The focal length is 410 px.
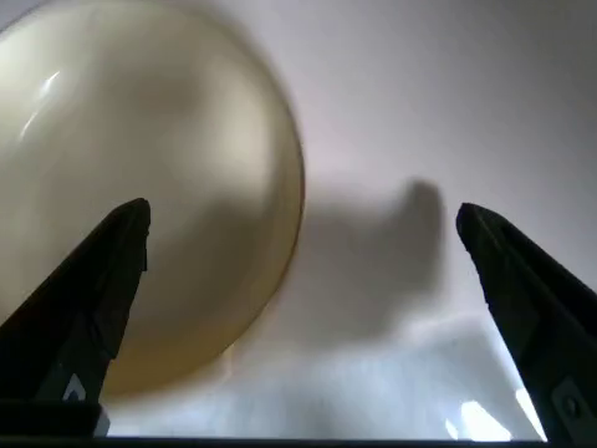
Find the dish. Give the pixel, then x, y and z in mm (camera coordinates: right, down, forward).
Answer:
(106, 198), at (-77, -10, 159)

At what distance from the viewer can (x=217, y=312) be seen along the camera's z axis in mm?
153

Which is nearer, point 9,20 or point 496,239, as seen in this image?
point 496,239

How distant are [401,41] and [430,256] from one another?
2.99 inches

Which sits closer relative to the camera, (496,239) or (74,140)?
(496,239)

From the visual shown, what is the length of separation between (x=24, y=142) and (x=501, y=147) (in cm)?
17.8

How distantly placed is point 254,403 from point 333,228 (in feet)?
0.221

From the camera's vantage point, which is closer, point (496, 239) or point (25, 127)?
point (496, 239)

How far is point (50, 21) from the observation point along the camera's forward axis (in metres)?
0.144

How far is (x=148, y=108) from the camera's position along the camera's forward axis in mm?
156

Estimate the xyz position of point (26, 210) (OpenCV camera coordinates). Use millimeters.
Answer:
(-109, -5, 156)

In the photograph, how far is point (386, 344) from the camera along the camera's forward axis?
0.142 metres

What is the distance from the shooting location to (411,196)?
0.461ft

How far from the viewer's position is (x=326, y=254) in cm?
14.4

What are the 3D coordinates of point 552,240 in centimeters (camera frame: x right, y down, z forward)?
(8.1, 0.5, 13.3)

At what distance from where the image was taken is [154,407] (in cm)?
14.7

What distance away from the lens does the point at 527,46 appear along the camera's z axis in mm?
139

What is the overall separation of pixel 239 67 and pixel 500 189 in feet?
0.333
